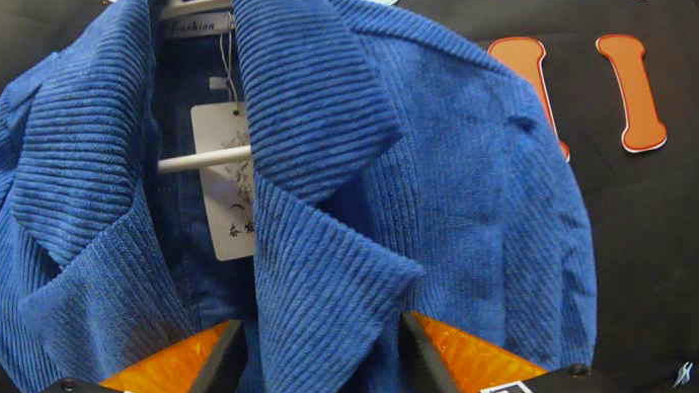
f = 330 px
- what is distance of the blue jacket @ (310, 145) to the camera
(Unit: cm) Roughly is fine. Write numbers in words.
- eleven centimetres
- what is distance of the spot at (391, 127) to the camera
(Unit: cm) Roughly is fine. Write numbers in words.
- twelve centimetres
- what is distance of the spot at (261, 101) to the camera
(Unit: cm) Roughly is fine. Write numbers in words.
- eleven centimetres
- what is distance of the spot at (300, 161) to the camera
(Unit: cm) Roughly is fine. Write numbers in words.
- eleven centimetres
- what is distance of the spot at (415, 128) to the camera
(Unit: cm) Roughly is fine. Write numbers in words.
- fifteen centimetres
- what is distance of the spot at (280, 294) to the camera
(Unit: cm) Roughly is fine. Write numbers in words.
- eleven centimetres
- How much farther from the viewer is the spot at (90, 11) than the spot at (507, 73)? (Unit: cm) Roughly is fine. Write numbers in words.
- forty centimetres
- The spot at (391, 127) from the blue jacket @ (310, 145), distance? (Unit: cm) Roughly is fine. Write numbers in words.
- three centimetres
